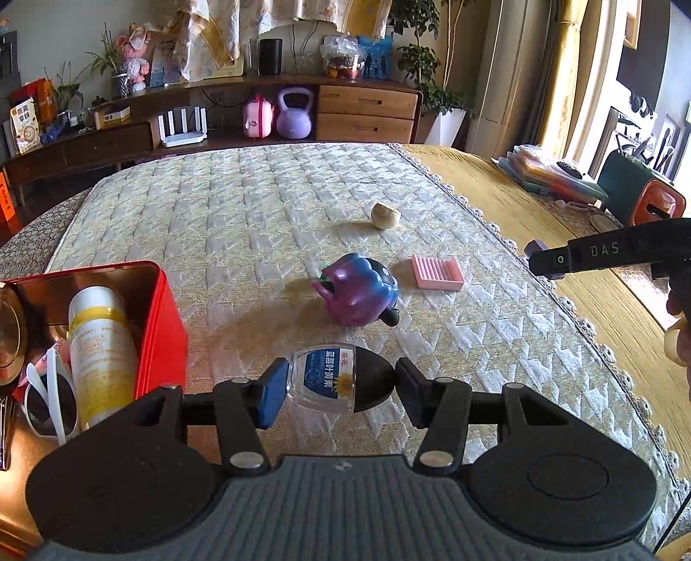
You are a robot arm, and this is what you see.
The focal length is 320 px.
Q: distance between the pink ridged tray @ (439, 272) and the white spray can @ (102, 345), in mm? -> 266 millimetres
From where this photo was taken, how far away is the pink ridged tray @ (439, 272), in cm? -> 28.4 centimetres
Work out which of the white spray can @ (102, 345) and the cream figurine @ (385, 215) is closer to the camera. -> The white spray can
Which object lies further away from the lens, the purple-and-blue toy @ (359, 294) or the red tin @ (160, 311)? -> The purple-and-blue toy
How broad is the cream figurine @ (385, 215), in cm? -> 3.1 centimetres
